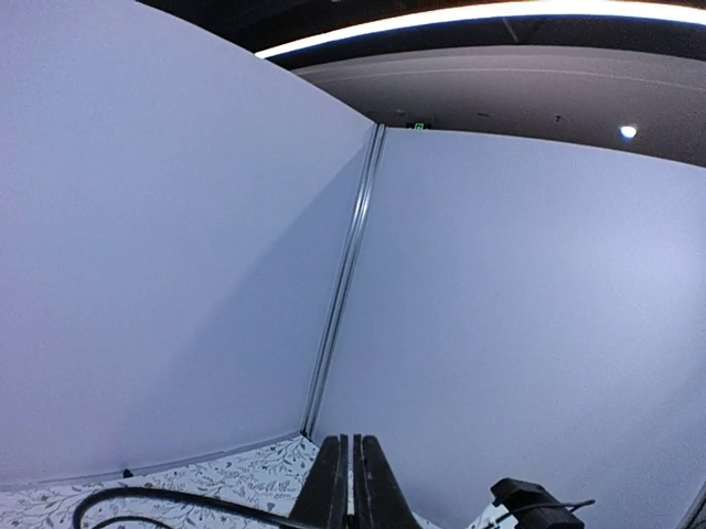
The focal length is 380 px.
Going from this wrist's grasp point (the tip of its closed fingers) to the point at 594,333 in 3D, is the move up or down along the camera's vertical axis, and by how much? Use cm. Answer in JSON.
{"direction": "down", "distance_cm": 9.7}

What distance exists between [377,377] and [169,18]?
0.953m

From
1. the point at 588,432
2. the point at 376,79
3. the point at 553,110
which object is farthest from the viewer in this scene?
the point at 376,79

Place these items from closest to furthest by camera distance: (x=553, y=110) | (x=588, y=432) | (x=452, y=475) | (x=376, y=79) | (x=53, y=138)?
(x=53, y=138) < (x=588, y=432) < (x=452, y=475) < (x=553, y=110) < (x=376, y=79)

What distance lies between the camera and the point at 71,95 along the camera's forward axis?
0.456m

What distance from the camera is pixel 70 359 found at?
54.6 cm

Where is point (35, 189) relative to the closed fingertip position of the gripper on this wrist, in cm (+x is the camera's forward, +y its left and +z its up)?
(36.0, 50.7, 16.6)

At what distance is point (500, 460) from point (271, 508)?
0.521 metres

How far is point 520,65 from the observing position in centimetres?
224.2

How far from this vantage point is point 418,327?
90.5cm

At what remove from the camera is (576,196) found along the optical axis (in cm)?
69.3

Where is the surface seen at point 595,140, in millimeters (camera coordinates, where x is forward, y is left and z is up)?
(2702, -2145, 1044)

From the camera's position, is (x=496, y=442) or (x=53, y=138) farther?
(x=496, y=442)

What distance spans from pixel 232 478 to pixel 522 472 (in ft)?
2.183

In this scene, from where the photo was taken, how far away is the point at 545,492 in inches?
14.32

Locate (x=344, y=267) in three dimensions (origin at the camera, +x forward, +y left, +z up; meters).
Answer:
(1.048, 0.014, -0.021)

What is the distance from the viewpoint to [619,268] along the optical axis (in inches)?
24.49

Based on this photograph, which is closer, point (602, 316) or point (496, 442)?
point (602, 316)

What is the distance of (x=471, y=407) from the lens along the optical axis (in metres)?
0.788

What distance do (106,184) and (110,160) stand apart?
1.67 inches

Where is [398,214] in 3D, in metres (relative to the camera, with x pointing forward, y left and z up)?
(0.979, -0.128, 0.119)

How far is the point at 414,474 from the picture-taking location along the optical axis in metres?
0.851

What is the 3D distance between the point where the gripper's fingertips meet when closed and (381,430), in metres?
0.937

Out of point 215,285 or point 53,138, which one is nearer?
point 53,138

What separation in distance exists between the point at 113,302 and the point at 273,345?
1.404 ft

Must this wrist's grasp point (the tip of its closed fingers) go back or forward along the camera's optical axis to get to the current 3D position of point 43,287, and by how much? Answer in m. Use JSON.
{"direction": "forward", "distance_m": 0.400}

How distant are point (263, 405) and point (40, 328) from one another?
23.65 inches
